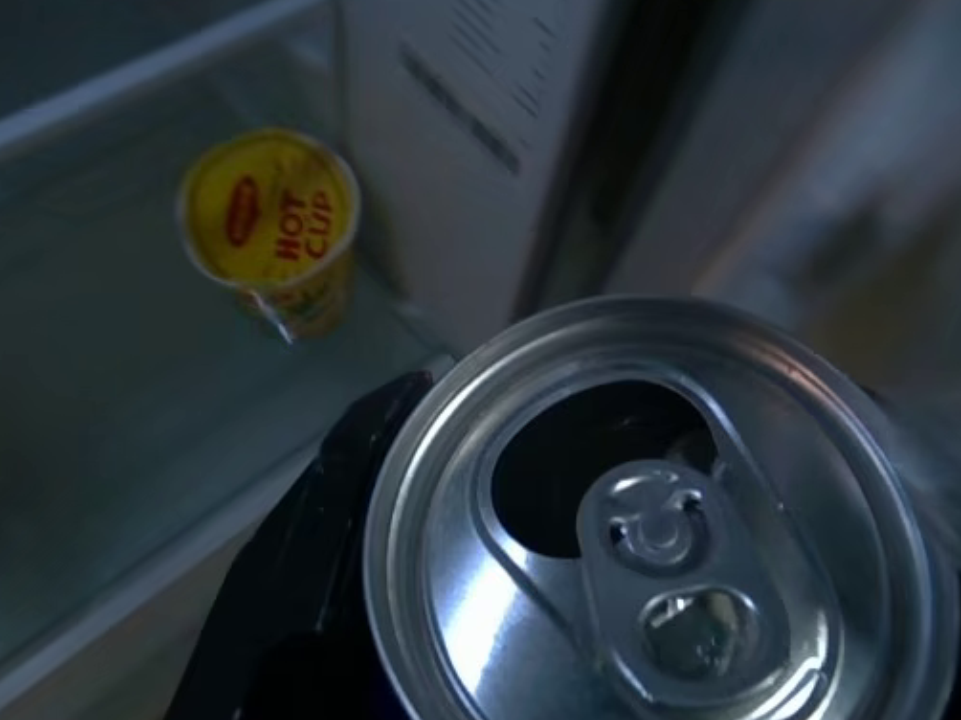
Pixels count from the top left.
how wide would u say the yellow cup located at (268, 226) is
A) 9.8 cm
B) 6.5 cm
A
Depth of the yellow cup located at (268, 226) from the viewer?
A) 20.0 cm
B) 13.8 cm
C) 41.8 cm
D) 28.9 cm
C
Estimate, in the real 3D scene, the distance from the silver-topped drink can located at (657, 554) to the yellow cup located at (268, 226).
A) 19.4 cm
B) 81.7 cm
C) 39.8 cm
C
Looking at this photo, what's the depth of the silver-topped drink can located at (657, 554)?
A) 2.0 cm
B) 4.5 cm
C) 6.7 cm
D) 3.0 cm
C
